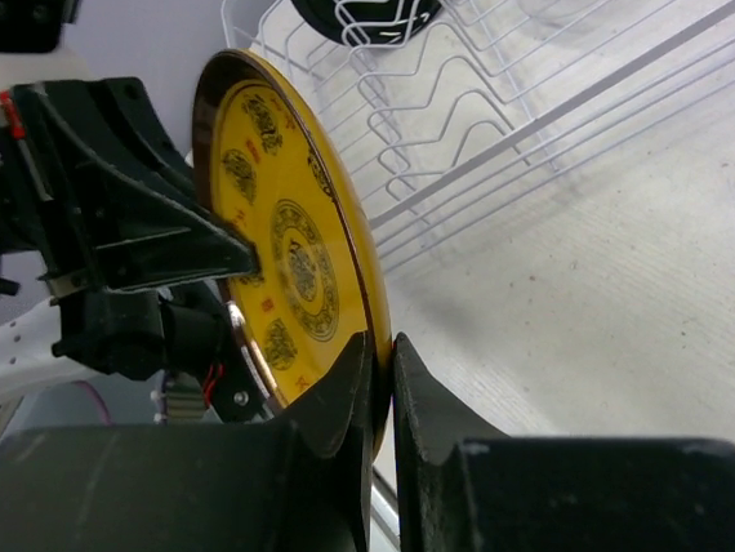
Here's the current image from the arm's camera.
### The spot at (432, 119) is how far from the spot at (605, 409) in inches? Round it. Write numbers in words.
ten inches

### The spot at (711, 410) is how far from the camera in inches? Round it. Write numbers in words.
eleven inches

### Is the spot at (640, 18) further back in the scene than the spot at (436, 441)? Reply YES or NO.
YES

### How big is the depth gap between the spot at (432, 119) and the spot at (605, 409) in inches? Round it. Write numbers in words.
five inches

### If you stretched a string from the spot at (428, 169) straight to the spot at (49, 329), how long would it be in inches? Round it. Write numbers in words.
thirteen inches

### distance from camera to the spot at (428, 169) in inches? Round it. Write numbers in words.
seventeen inches

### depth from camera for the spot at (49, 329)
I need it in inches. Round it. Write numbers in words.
sixteen inches

